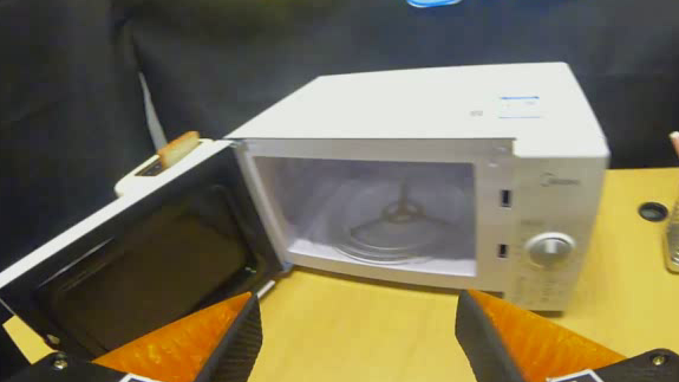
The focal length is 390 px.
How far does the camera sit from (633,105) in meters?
0.560

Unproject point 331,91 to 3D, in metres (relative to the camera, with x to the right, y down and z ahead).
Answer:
(-0.013, -0.171, 0.566)

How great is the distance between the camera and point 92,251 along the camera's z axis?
30.6cm

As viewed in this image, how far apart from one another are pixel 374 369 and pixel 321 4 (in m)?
0.761

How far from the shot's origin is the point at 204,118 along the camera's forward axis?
1065 millimetres

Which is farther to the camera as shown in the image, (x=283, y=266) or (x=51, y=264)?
(x=283, y=266)

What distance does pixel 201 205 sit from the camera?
41.0 centimetres

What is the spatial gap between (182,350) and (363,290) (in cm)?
42.1

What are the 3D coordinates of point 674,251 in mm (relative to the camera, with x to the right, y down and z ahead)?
(440, 113, 366)

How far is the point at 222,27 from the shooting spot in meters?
0.864

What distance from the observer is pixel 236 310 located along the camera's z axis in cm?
13.5

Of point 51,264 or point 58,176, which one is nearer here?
point 51,264

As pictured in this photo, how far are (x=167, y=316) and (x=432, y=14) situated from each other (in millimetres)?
711

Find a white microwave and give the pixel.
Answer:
[439, 177]

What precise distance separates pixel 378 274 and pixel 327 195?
19.1cm

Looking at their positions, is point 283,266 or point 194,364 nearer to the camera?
point 194,364

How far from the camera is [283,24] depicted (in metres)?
0.791

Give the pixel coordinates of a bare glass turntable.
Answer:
(392, 231)

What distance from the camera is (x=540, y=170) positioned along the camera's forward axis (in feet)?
0.912
